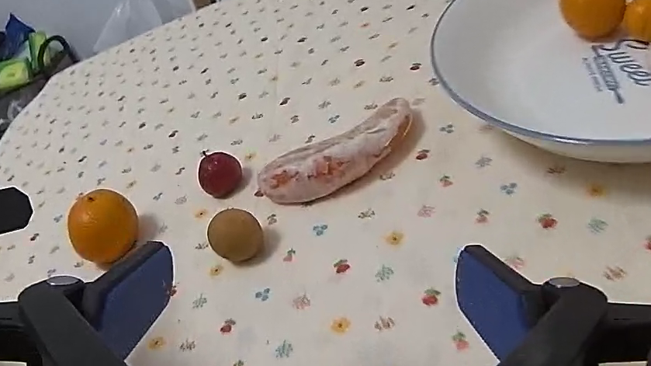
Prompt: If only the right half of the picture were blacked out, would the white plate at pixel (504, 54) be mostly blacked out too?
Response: yes

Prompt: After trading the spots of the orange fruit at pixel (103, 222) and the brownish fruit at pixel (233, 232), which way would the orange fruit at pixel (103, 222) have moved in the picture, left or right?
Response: right

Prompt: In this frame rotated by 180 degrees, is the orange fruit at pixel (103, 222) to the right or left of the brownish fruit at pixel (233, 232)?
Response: right

